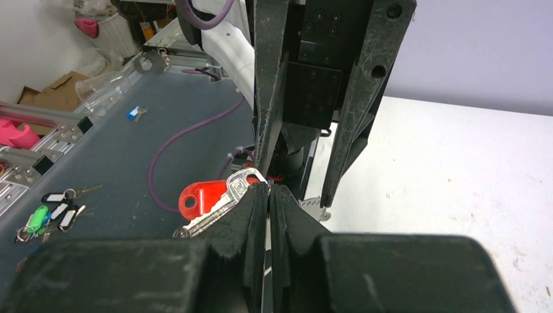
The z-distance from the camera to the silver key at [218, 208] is 0.149 m.
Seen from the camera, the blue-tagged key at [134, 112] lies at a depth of 0.662 m.
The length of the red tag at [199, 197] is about 0.027 m.
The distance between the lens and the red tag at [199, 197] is 0.152 m.
